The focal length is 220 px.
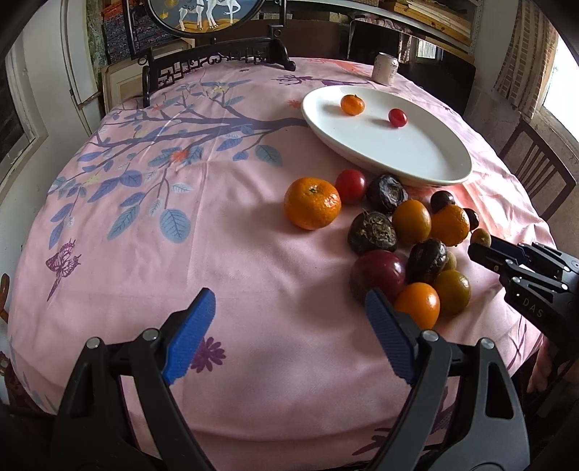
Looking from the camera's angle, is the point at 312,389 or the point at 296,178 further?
the point at 296,178

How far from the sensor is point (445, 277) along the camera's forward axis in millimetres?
134

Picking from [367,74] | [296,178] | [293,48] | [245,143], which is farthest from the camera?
[293,48]

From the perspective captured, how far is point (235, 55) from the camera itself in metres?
0.441

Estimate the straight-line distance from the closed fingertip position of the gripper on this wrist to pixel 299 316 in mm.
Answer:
27

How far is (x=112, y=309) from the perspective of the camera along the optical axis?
12.8 cm

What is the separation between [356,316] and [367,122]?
11.07 inches

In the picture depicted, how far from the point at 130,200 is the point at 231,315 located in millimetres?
171

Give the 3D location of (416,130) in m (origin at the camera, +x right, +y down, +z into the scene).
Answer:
(0.214, -0.168, 0.304)

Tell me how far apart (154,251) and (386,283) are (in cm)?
18.0

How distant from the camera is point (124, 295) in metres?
0.136

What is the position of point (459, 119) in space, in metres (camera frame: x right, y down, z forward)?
(0.425, -0.277, 0.385)

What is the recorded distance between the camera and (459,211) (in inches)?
6.42

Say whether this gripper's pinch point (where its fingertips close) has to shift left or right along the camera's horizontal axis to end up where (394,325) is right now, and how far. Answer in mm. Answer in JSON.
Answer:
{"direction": "right", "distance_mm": 43}

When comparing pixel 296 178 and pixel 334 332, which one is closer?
pixel 334 332

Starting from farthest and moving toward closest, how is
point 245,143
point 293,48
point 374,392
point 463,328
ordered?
point 293,48
point 245,143
point 463,328
point 374,392

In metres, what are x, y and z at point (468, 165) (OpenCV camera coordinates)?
(0.243, -0.088, 0.221)

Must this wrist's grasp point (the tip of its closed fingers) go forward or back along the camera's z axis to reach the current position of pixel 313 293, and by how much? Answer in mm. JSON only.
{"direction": "forward", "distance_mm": 22}

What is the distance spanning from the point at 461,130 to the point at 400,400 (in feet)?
1.716

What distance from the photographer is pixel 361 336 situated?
13.2 centimetres

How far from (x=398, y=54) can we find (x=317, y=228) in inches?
113.37

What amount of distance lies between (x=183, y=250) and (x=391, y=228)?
16.9 centimetres

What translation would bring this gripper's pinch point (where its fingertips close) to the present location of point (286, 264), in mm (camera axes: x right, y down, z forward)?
(-2, -9, 35)

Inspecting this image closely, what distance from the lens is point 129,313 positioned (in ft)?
0.422

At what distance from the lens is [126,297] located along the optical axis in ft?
0.446

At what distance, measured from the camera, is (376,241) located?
160 mm
